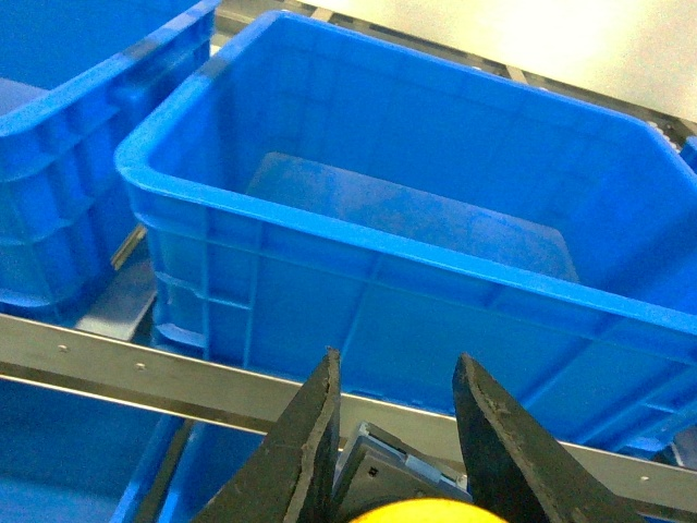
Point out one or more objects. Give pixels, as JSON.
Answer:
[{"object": "yellow button", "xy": [432, 512]}]

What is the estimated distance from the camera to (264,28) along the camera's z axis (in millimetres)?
404

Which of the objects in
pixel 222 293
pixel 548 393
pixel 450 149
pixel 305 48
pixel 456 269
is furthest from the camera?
pixel 450 149

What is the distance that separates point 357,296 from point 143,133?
5.89 inches

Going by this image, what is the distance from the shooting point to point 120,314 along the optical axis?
1.028 feet

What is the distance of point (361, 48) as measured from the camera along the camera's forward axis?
44.2cm

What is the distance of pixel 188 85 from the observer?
0.292 metres

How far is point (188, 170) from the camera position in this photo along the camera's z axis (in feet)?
1.002

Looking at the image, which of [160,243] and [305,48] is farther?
[305,48]

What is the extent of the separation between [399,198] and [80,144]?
1.139 feet

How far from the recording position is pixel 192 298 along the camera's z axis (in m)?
0.264

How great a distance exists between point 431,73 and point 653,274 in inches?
11.48

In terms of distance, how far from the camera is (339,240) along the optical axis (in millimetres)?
213

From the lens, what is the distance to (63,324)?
0.301m

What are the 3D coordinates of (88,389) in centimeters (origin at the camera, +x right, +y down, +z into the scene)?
(-20.6, 9.0, 33.6)

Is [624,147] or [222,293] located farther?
[624,147]

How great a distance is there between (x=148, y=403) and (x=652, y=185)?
0.497 meters

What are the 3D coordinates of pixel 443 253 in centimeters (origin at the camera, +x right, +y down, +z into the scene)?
(4.4, -1.0, 22.1)
